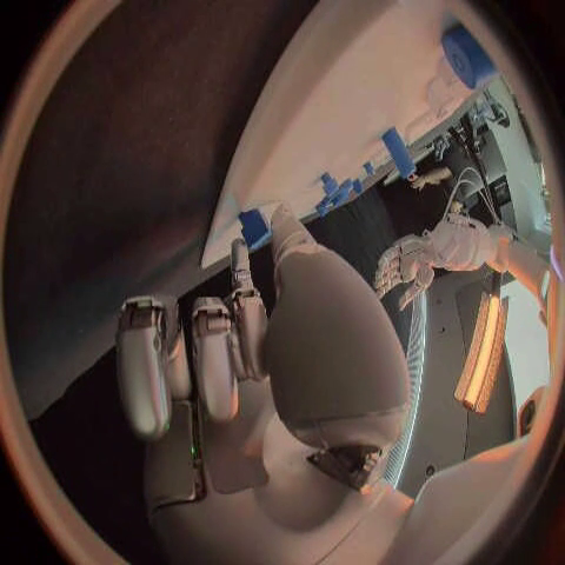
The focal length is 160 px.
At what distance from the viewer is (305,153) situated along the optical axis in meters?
0.070

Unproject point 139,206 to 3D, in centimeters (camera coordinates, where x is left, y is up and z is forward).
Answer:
(6.0, 2.7, 5.1)

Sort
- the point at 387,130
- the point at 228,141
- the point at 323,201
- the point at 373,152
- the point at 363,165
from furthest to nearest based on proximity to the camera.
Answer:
1. the point at 323,201
2. the point at 363,165
3. the point at 373,152
4. the point at 387,130
5. the point at 228,141

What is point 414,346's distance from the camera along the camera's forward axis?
4.882 ft

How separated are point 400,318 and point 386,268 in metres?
1.788

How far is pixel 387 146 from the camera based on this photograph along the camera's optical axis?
9.9 cm

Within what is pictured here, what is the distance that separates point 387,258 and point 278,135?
1.312ft

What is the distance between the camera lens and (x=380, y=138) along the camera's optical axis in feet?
0.323

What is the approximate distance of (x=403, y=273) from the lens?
0.322 meters

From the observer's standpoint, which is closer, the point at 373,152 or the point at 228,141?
the point at 228,141

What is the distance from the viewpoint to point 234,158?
0.066m

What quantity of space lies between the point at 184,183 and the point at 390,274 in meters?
0.429

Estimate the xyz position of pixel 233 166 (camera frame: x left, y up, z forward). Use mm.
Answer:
(22, 46, 69)

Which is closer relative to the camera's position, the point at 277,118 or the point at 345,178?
the point at 277,118

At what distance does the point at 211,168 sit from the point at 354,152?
0.112 metres

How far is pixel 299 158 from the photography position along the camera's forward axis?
7.1 cm

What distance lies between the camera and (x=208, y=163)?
61mm

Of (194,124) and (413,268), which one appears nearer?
(194,124)

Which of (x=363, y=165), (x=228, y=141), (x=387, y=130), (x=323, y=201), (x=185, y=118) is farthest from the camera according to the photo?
(x=323, y=201)

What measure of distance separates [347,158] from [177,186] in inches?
5.01

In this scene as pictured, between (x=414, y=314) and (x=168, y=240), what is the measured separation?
2.699 metres

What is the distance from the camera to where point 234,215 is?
0.114m

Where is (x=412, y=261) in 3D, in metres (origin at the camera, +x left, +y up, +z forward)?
(-0.326, 0.039, 0.302)
